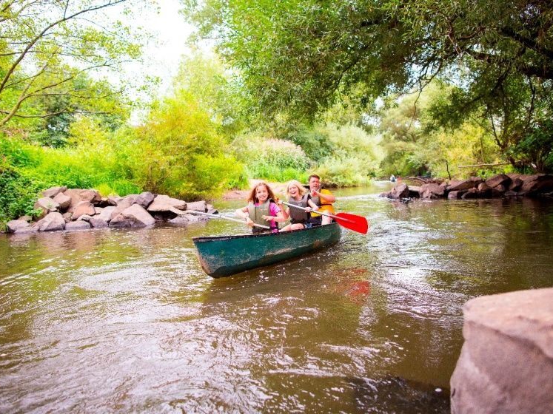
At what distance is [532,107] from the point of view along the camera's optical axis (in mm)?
11058

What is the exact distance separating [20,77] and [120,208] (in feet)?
20.9

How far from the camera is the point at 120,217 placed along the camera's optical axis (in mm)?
11772

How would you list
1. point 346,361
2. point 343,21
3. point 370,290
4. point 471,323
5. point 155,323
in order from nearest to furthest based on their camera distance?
point 471,323, point 346,361, point 155,323, point 370,290, point 343,21

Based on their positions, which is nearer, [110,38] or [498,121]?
[110,38]

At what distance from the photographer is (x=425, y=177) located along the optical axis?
30.7 metres

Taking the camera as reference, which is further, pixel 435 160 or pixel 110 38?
pixel 435 160

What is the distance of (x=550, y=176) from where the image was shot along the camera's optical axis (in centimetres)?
1499

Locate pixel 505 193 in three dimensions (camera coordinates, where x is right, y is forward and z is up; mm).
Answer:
(8739, 15837, 523)

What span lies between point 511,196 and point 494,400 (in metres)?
16.0

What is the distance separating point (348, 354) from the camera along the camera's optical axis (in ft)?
10.3

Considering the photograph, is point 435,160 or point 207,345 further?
point 435,160

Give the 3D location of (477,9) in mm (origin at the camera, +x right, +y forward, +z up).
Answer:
(2647, 5439, 2607)

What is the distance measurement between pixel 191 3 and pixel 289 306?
27.8m

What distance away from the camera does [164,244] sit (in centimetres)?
857

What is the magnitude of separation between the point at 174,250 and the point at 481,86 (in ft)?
31.1

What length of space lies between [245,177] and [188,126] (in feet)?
28.1

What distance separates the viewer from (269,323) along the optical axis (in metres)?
3.88

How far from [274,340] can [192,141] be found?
12.7m

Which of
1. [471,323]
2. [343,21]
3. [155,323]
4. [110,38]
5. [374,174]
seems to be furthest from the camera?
[374,174]

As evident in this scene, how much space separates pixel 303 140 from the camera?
32737 millimetres

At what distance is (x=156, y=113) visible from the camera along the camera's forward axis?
14.7m

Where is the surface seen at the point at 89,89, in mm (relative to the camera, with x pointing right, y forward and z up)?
(-5651, 12146, 3573)
